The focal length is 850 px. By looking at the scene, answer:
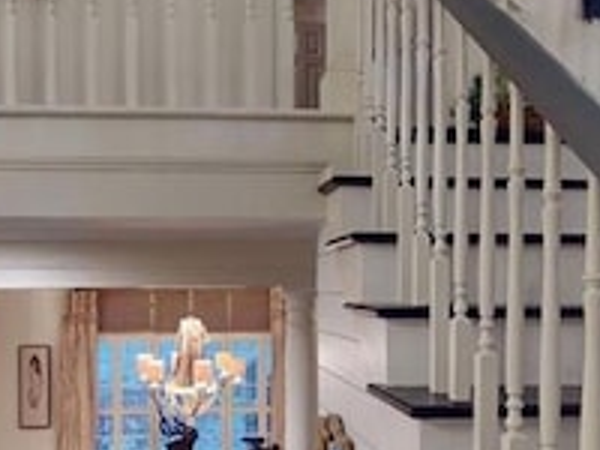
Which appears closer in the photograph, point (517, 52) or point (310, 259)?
point (517, 52)

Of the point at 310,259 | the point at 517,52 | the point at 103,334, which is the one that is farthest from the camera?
the point at 103,334

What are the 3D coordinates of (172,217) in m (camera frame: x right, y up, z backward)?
(-0.37, 0.02, -2.40)

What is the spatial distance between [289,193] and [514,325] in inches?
51.0

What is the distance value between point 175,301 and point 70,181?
19.4ft

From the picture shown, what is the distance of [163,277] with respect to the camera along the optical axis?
3.37 meters

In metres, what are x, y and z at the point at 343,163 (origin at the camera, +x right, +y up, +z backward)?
(0.12, 0.16, -2.42)

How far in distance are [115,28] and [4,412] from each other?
5629mm

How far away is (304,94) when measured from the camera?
4.94 metres

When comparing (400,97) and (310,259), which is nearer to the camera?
(400,97)

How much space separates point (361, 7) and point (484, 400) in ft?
4.45

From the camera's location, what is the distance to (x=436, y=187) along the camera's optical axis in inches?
63.5

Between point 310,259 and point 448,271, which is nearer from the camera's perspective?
point 448,271

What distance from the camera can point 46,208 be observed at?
2.34 meters

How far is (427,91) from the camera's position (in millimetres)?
1797

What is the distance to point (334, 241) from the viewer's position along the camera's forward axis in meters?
2.10

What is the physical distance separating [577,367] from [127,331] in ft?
22.5

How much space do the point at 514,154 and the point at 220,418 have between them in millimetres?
7373

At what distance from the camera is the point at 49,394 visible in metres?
8.06

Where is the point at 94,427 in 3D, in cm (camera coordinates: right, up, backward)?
(-203, -200, -807)

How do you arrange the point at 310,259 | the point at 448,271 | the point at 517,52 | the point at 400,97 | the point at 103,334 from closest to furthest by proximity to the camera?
the point at 517,52
the point at 448,271
the point at 400,97
the point at 310,259
the point at 103,334

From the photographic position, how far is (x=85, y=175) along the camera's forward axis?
2.37 meters

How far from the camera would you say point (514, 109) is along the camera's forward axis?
125cm
